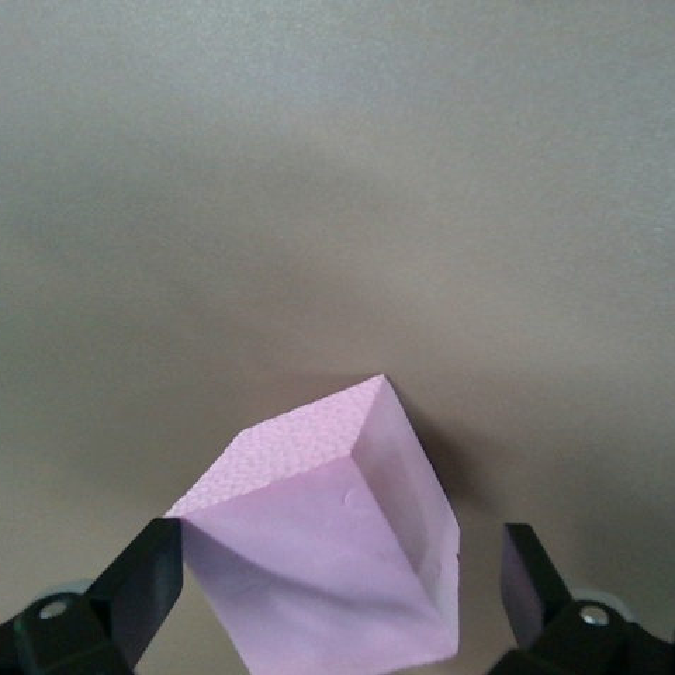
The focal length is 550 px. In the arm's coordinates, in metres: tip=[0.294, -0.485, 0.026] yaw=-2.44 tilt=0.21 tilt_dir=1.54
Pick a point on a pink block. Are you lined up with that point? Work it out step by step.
Pink block: at (331, 564)
Going straight down, the gripper lands at: (342, 549)
Offset right in the image: about 0.003 m
Offset up in the image: about 0.012 m (measured parallel to the ground, though from here the point appears below the landing spot)
Image right, in the arm's axes = (cos(yaw), sin(yaw)) = (cos(-2.44), sin(-2.44)) = (-0.764, -0.645)
Image up, in the arm's axes = (-sin(yaw), cos(yaw)) = (0.645, -0.764)
Move = offset right * image right + offset up * image up = 0.003 * (-0.764, -0.645) + 0.012 * (0.645, -0.764) = (0.005, -0.011) m
Target = tip + move = (0.294, -0.485) + (0.005, -0.011) = (0.299, -0.496) m
Length of the move = sqrt(0.005^2 + (-0.011)^2) = 0.012 m
Lined up (within 0.02 m)? 0.012 < 0.02, so yes
